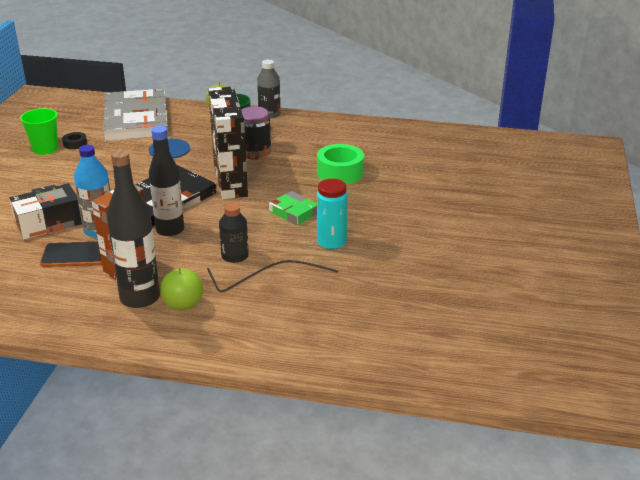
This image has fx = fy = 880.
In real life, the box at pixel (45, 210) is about 0.13 m long.
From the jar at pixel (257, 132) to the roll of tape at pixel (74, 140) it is 0.46 m.
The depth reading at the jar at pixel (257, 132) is 2.05 m.
